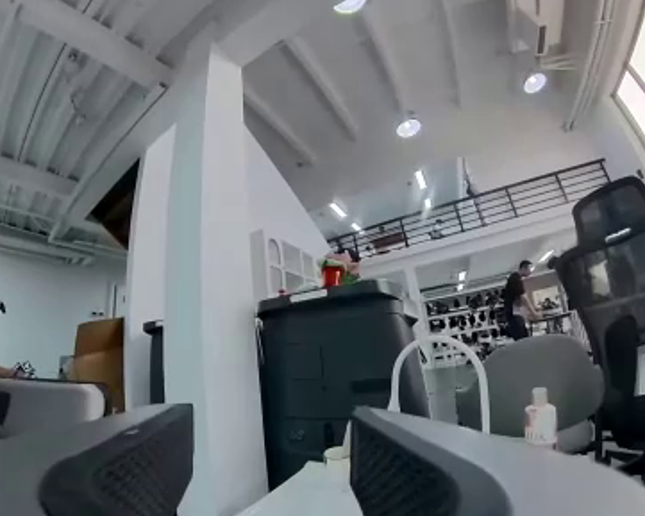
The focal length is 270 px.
Which is further into the scene, point 213,507 or point 154,43?
a) point 154,43 b) point 213,507
a

Depth-wise, point 377,49 or point 256,227: which comes first?
a) point 256,227 b) point 377,49
a

Can you tell how far point 324,138 is from the camera?
a) 6.20 m b) 9.67 m
a

